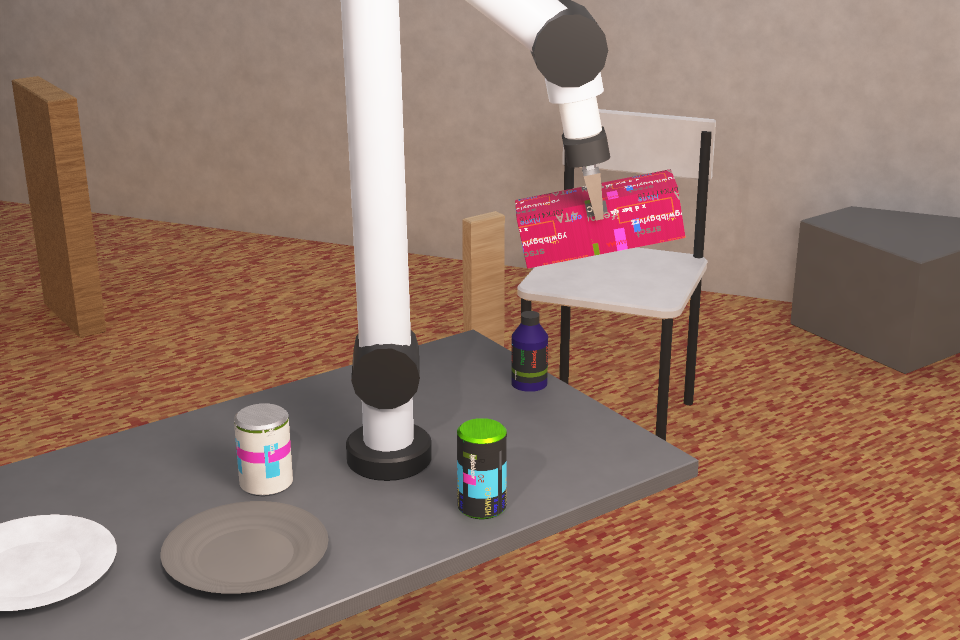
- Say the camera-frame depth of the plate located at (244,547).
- approx. 1.70m
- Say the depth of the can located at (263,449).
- approx. 1.79m
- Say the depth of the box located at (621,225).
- approx. 1.75m
